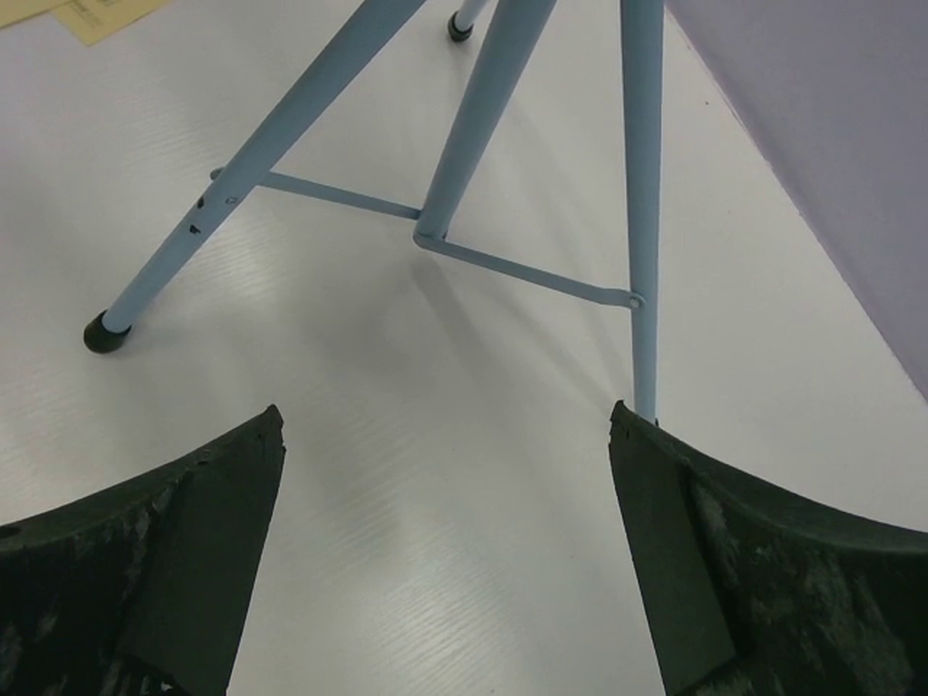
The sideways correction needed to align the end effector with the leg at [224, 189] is 3.7 in left.
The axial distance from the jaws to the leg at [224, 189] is 4.7 in.
